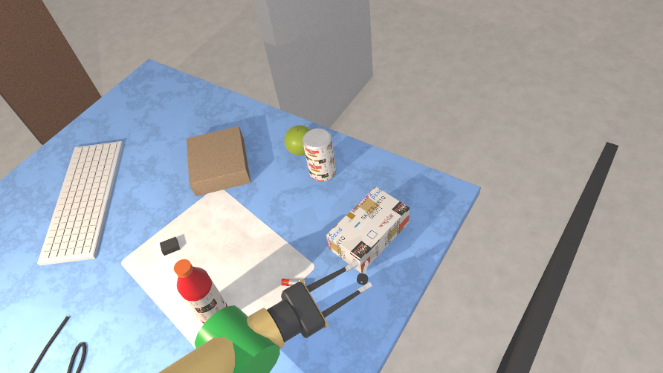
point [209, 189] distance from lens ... 121.0 centimetres.
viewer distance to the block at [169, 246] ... 111.5 centimetres.
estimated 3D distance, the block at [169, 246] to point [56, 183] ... 41.5 centimetres.
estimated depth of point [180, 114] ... 140.8 centimetres.
